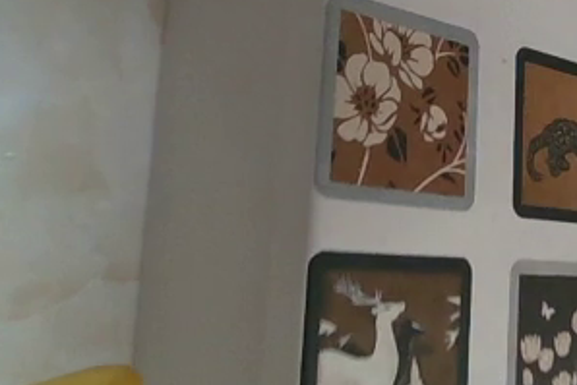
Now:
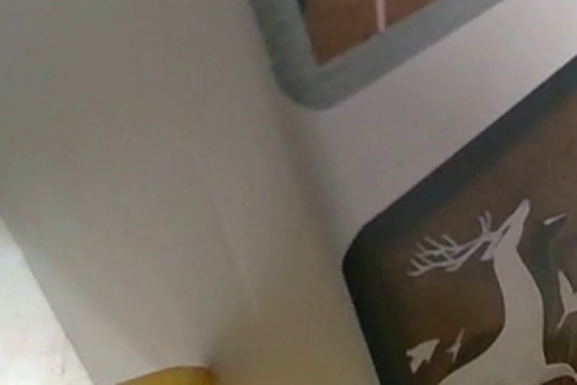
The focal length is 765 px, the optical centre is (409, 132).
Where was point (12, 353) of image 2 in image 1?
out of view
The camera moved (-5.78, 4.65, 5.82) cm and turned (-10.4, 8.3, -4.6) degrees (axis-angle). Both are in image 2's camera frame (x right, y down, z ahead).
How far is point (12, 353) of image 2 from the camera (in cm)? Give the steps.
Match in image 1: out of view, so can't triangulate
Depth ≈ 12.0 cm
